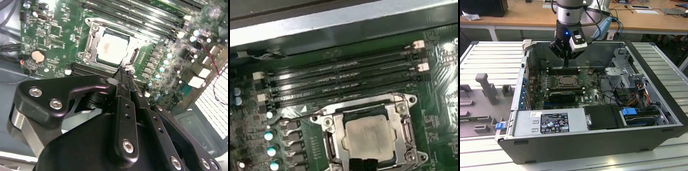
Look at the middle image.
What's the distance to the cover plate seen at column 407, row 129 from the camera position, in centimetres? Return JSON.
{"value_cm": 24.5}
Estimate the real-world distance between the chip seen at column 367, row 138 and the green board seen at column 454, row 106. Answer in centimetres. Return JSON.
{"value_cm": 8.8}
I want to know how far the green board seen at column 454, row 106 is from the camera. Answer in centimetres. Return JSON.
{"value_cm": 25.0}
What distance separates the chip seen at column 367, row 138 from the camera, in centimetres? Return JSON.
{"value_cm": 24.5}
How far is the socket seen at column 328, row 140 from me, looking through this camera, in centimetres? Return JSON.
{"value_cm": 25.1}
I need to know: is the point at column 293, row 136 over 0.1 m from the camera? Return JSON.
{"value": true}
